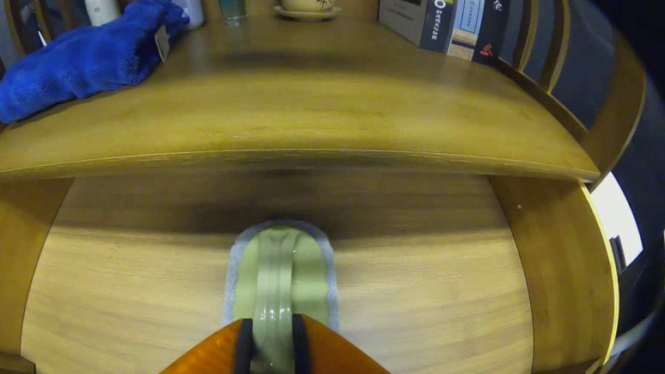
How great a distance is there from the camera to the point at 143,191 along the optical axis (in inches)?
9.14

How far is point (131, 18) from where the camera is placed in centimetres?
14.7

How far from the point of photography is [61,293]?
14.4 cm

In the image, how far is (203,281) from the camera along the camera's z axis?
184 millimetres

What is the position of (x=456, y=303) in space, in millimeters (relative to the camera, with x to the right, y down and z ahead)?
(110, 105, 200)

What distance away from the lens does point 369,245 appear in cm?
22.4

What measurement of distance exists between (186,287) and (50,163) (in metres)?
0.14

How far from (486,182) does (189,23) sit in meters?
0.44

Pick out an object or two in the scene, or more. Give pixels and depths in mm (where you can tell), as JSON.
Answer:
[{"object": "drawer walls", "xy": [562, 278]}, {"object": "pale green packet", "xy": [281, 268]}, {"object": "countertop", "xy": [315, 115], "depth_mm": 147}, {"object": "blue towel", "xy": [84, 58], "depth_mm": 118}]

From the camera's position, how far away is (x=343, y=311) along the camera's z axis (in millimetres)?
184

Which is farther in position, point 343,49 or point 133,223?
point 343,49

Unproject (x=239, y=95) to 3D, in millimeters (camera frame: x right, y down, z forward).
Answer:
(-54, -65, 158)

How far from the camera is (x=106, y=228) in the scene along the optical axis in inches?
7.81

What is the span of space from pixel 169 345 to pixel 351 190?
21.5 centimetres

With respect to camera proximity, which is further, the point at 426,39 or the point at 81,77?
the point at 426,39

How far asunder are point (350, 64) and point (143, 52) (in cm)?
16.1

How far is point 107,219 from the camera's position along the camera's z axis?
204 millimetres

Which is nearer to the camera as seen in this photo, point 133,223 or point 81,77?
point 81,77
